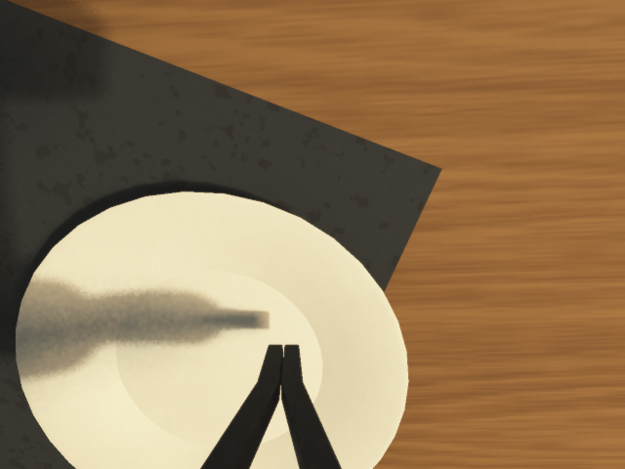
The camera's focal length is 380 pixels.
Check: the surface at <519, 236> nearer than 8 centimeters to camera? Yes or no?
No
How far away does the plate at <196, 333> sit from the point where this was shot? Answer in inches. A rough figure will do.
Around 8 inches
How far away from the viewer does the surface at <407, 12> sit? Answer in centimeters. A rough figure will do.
Around 16 centimeters
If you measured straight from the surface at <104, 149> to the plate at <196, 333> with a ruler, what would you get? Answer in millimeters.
Around 100 millimeters
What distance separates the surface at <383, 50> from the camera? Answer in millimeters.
Around 161 millimeters
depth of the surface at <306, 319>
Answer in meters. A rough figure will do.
Around 0.19 meters
